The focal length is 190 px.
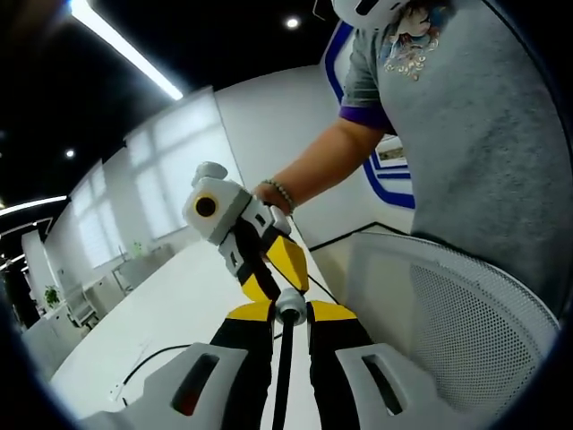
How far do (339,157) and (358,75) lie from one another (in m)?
0.17

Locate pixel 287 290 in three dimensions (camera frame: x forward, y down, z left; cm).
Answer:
(13.0, 5.3, 0.1)

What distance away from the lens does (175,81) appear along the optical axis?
1.87m

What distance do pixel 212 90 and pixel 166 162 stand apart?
1.33m

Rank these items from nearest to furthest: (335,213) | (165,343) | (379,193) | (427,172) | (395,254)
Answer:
(427,172) < (395,254) < (165,343) < (379,193) < (335,213)

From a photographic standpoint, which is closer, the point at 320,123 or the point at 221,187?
the point at 221,187

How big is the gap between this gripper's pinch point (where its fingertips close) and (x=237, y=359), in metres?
0.07

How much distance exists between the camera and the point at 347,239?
8.561ft

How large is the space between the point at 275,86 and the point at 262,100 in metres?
0.31

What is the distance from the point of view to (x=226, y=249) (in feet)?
0.71

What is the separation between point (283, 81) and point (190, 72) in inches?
55.59

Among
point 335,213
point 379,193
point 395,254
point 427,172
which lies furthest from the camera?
point 335,213

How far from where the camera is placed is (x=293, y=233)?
1.03 meters

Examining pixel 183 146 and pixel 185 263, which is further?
pixel 183 146

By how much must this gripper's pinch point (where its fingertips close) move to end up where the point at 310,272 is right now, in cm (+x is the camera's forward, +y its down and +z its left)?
(44.8, 11.4, -6.2)

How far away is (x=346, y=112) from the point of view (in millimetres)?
321

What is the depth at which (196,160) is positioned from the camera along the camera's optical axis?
2438mm

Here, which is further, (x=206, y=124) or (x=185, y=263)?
(x=206, y=124)

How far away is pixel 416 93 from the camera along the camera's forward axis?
0.456ft

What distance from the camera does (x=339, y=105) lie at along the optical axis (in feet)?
7.85

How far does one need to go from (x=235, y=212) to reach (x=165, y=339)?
51.0cm

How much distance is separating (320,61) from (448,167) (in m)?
3.10

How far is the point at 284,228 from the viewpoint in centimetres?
18.4

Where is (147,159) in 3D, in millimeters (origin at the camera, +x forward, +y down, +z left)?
(2365, -931, 2325)

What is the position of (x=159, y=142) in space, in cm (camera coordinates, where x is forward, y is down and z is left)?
(234.4, -117.9, 206.6)

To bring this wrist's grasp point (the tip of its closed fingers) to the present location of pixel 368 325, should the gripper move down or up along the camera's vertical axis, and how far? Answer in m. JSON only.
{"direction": "down", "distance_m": 0.135}

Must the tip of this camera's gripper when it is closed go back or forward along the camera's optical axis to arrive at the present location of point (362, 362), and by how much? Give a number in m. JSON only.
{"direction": "back", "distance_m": 0.069}
